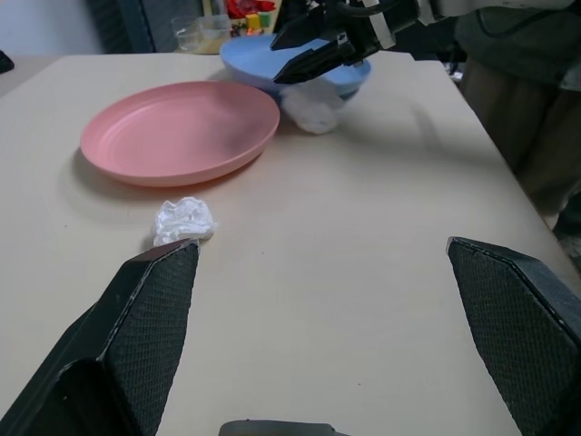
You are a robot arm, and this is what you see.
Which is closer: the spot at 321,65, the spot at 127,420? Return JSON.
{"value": "spot at 127,420"}
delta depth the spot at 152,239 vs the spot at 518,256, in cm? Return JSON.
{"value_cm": 19.9}
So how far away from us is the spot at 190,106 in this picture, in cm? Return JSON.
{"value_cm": 42.7}
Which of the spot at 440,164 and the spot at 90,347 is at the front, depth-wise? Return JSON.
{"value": "spot at 90,347"}
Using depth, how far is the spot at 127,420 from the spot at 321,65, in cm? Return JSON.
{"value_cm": 34.9}
